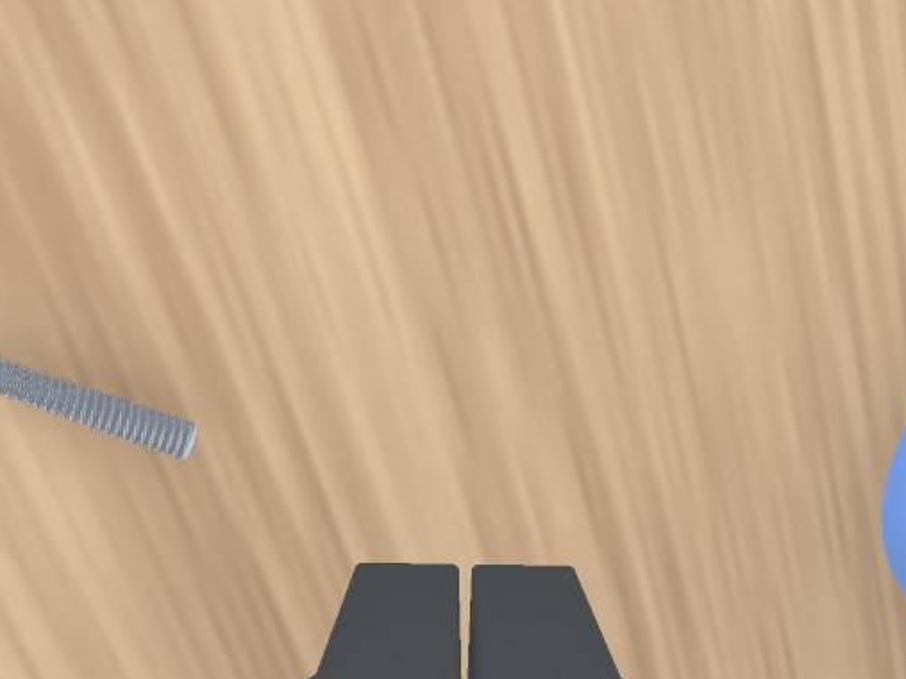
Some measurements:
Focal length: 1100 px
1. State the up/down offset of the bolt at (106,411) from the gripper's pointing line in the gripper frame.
Up 1.8 centimetres
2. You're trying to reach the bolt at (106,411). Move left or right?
Left
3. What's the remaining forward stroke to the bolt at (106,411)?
1.4 centimetres
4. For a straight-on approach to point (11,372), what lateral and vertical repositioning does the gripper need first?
Left 4.0 centimetres; up 2.2 centimetres
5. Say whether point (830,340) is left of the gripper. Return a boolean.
False
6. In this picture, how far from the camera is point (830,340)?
12.4 centimetres
